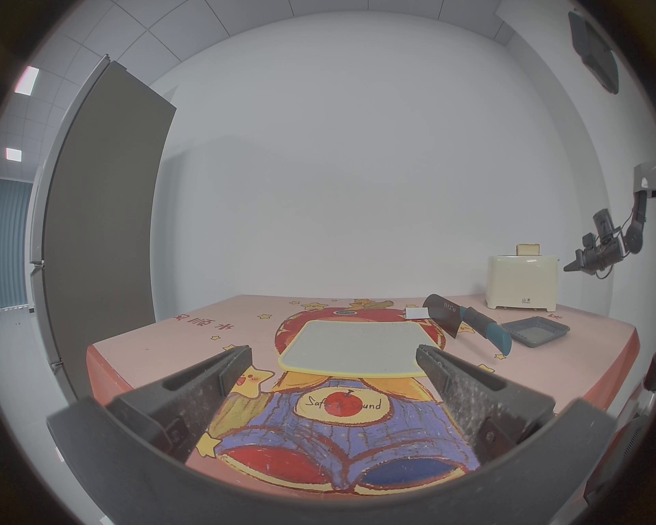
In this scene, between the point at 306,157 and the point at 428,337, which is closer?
the point at 428,337

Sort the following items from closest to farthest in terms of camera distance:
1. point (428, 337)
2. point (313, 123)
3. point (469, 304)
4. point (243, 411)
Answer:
point (243, 411) < point (428, 337) < point (469, 304) < point (313, 123)

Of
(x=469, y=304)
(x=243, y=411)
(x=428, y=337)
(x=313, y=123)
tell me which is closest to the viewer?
(x=243, y=411)

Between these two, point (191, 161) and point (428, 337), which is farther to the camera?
point (191, 161)

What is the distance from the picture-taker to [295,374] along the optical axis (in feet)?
0.69

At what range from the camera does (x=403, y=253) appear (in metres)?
0.58

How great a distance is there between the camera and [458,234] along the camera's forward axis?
1.834 feet

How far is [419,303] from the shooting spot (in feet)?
1.69

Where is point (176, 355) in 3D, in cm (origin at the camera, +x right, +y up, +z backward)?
(-23.7, -14.7, -20.9)

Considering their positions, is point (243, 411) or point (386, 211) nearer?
point (243, 411)

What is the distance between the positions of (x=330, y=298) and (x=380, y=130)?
0.63 meters

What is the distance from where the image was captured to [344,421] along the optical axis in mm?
137

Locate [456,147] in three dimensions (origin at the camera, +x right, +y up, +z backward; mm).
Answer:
(491, 432, -523)

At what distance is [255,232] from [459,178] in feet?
2.54

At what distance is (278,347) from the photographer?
27.6 centimetres

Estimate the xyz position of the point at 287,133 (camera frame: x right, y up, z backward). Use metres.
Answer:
(-0.152, 0.483, -0.584)

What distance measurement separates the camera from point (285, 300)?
56.9 centimetres

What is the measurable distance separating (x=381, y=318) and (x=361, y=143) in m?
0.57

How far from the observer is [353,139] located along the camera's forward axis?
1.846 ft

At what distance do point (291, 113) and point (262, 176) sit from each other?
11.30 inches

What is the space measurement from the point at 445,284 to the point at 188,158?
120.1cm

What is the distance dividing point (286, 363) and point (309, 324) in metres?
0.15

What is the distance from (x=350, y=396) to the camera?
17.2 centimetres
